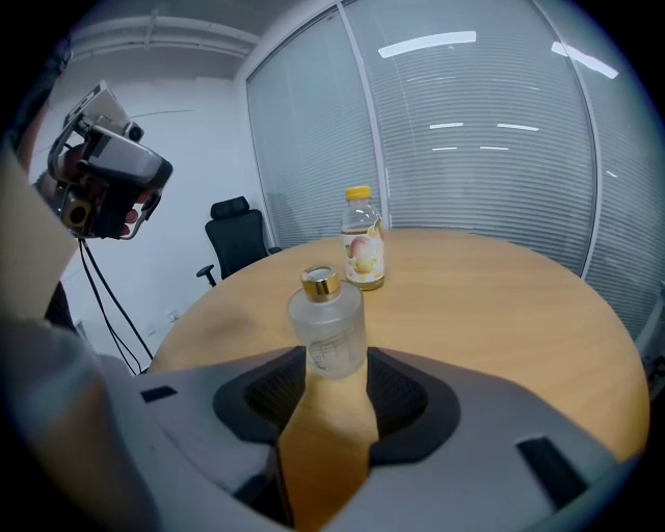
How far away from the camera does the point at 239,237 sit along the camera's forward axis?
1.262m

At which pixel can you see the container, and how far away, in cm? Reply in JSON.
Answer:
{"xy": [327, 325], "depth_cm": 10.7}

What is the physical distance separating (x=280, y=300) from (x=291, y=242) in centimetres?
112.1

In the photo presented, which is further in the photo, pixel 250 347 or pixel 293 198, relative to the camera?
pixel 293 198

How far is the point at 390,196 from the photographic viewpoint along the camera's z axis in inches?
29.56

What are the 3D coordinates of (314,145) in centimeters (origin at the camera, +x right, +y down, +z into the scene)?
(-12.9, -77.5, 84.6)

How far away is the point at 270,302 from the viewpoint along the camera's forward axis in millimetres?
283

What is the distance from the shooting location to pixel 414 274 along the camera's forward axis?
298mm

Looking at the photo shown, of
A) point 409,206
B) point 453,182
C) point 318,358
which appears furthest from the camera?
point 409,206

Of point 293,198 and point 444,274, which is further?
point 293,198

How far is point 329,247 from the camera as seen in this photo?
1.977 feet

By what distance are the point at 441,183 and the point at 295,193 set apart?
939 millimetres

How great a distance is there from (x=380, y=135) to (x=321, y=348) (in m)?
0.924

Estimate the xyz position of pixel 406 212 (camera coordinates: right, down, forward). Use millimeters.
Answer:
(368, -283, 734)

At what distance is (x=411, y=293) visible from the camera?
242mm

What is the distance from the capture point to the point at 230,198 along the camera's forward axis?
1.259 m

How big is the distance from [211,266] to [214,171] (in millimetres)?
891

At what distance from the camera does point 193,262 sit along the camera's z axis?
1106mm
